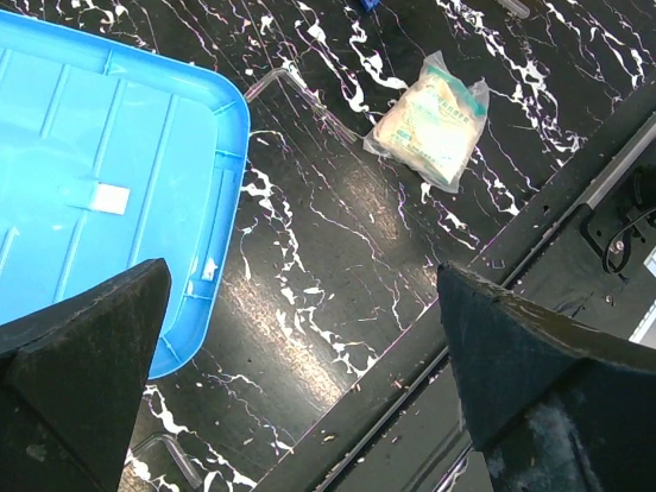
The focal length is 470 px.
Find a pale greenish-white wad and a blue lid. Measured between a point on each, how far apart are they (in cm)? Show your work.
Pale greenish-white wad: at (435, 130), depth ≈ 40.5 cm
Blue lid: at (44, 184), depth ≈ 32.8 cm
Offset in the image plane ≈ 30.4 cm
Depth offset = 40.5 - 32.8 = 7.7 cm
Distance = √(offset in the image plane² + depth offset²) = √(30.4² + 7.7²) = 31.4 cm
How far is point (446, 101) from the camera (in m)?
0.415
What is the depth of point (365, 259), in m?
0.392
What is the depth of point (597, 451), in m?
0.068
